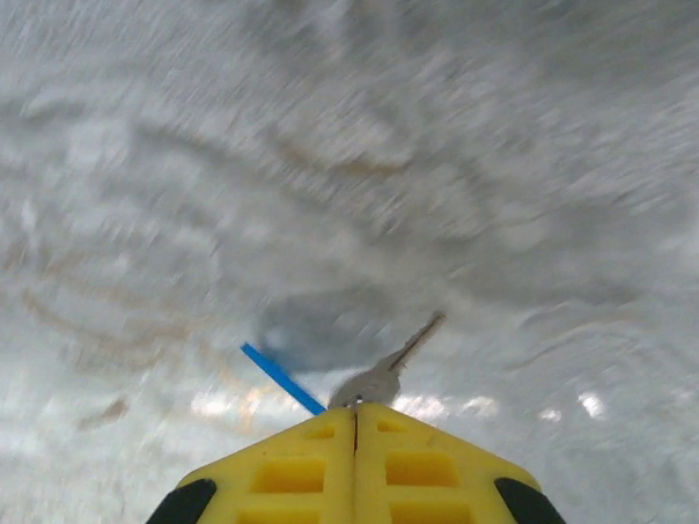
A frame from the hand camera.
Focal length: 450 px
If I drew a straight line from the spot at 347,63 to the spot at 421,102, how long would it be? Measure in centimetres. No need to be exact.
Just about 2 centimetres.

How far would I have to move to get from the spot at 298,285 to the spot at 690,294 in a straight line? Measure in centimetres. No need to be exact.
Approximately 10 centimetres.

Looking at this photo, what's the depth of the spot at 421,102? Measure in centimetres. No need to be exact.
The spot at 421,102 sits about 12 centimetres away.

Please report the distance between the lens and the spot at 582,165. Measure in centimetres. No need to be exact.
Estimated at 11 centimetres.

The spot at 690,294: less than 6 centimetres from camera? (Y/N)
N.

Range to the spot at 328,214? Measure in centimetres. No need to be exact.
I'd say 13 centimetres.

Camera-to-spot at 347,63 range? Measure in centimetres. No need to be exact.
12 centimetres from the camera.

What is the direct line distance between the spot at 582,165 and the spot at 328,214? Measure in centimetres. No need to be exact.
The distance is about 7 centimetres.

